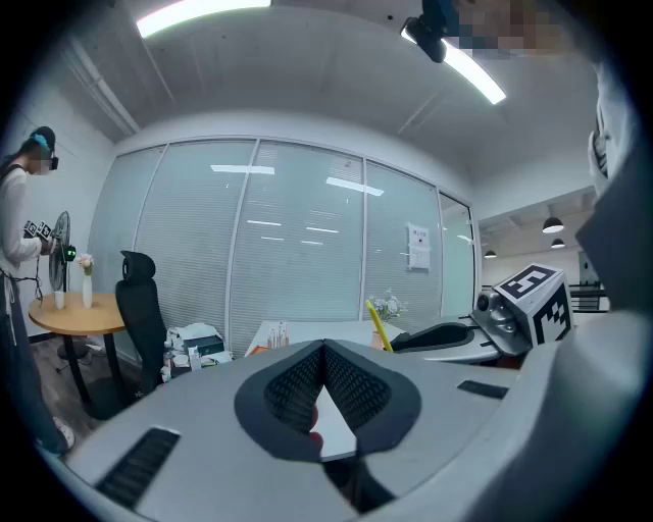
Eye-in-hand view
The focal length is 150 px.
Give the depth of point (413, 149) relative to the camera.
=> 178.1 centimeters
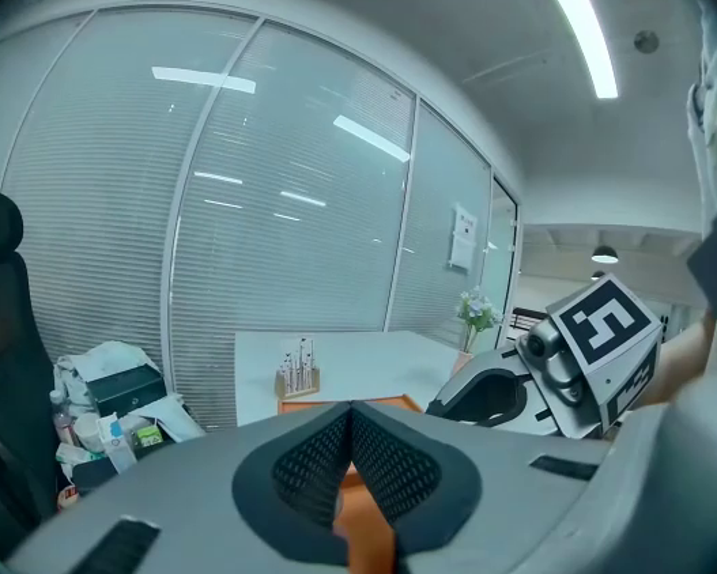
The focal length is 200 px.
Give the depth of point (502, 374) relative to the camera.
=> 15.3 centimeters
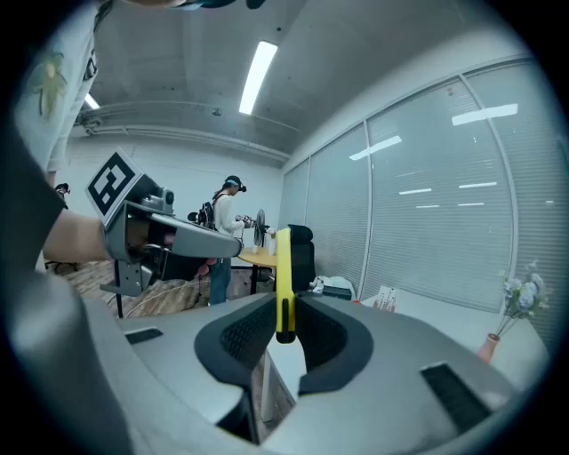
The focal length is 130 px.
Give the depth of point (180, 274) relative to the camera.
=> 14.8 centimeters
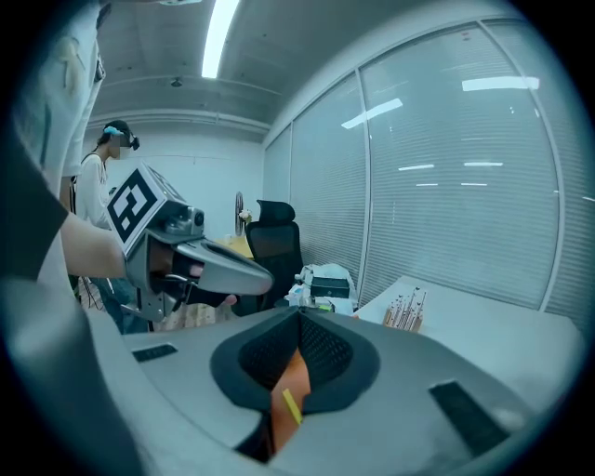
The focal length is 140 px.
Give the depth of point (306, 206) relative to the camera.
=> 151.0 centimeters
